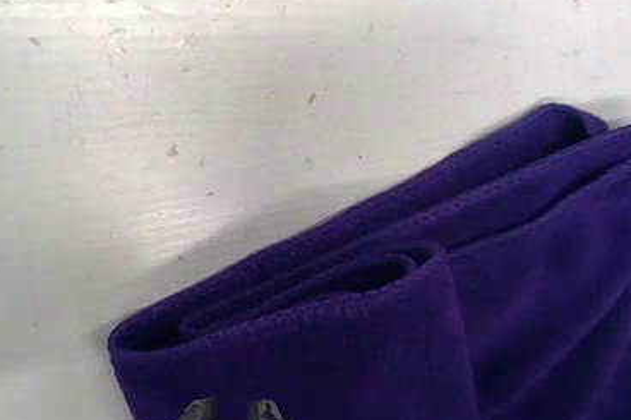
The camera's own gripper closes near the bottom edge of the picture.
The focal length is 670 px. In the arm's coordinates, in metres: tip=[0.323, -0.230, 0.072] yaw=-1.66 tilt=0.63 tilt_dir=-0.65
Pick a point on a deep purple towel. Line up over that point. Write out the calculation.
Deep purple towel: pixel (463, 348)
Going straight down, the gripper lands at: (191, 350)
Offset right in the picture ≈ 0.084 m
Offset up in the picture ≈ -0.009 m
Picture right, in the arm's axes = (cos(yaw), sin(yaw)) = (cos(-1.66), sin(-1.66)) = (-0.089, -0.996)
Picture up, in the arm's axes = (-sin(yaw), cos(yaw)) = (0.996, -0.089)
Move = offset right · picture right + offset up · picture up = 0.084 · (-0.089, -0.996) + (-0.009) · (0.996, -0.089) = (-0.016, -0.083) m
Goal = tip + move = (0.323, -0.230) + (-0.016, -0.083) = (0.307, -0.313) m
Distance to move = √((-0.016)² + (-0.083)²) = 0.085 m
Lined up to begin with (within 0.02 m)? 0.085 ≥ 0.02, so no
